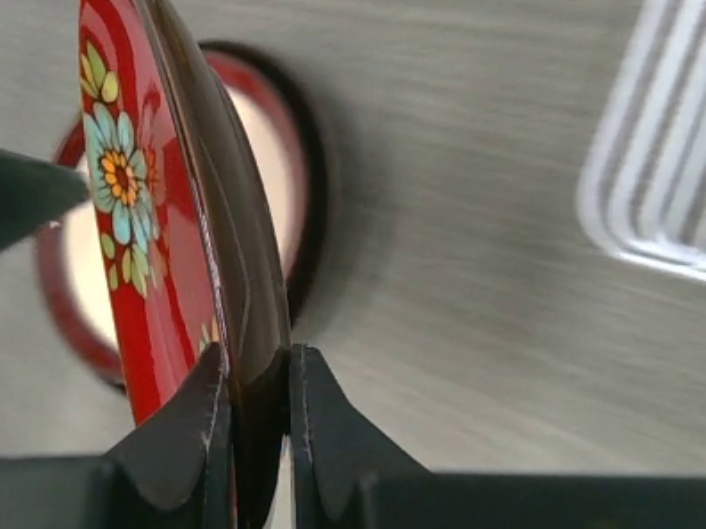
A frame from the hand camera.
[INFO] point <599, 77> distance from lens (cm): 33.7
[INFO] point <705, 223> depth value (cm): 30.8
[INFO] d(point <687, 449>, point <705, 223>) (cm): 9.4
